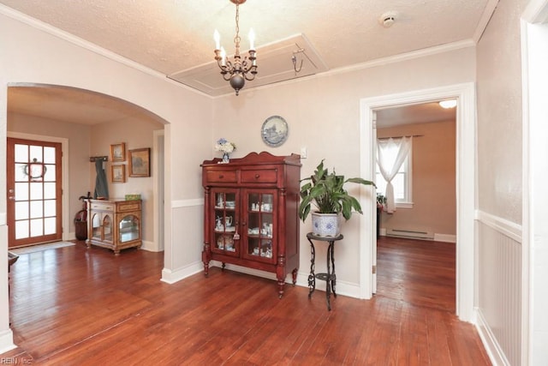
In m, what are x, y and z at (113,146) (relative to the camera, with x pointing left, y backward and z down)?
(3.17, -4.95, -0.73)

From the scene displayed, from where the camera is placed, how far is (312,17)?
6.16ft

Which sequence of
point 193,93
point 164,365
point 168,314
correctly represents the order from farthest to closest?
1. point 193,93
2. point 168,314
3. point 164,365

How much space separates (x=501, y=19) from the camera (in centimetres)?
160

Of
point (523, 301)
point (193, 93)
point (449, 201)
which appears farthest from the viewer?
point (449, 201)

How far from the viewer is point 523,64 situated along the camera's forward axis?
125 centimetres

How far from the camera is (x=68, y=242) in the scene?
16.2 feet

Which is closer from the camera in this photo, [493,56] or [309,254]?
[493,56]

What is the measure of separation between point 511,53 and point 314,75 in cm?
172

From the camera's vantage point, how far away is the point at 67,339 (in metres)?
1.88

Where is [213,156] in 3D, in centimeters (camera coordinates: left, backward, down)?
(87, -359, -38)

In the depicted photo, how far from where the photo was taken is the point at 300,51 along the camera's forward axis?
2.32 metres

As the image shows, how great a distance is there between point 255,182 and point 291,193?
1.35 feet

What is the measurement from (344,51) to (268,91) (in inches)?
41.6

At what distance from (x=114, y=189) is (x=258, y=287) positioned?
152 inches

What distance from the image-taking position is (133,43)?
2.25 meters

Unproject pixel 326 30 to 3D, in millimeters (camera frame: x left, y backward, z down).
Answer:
(-428, -2037, -1240)

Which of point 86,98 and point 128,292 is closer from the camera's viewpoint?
point 128,292

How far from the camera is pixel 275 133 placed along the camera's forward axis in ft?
10.0

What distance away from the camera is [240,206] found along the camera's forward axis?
9.34ft

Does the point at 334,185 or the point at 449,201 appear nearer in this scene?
the point at 334,185

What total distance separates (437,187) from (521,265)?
171 inches

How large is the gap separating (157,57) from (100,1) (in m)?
0.78
